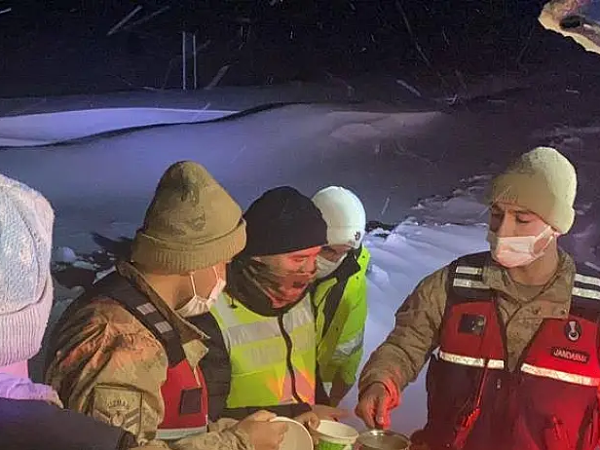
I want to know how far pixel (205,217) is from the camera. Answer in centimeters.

227.3

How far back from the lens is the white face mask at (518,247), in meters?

2.305

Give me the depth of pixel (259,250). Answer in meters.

2.374

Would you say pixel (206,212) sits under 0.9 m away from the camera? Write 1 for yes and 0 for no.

0

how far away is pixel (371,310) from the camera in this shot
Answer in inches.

94.8

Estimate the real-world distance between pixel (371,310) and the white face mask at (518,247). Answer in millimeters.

326

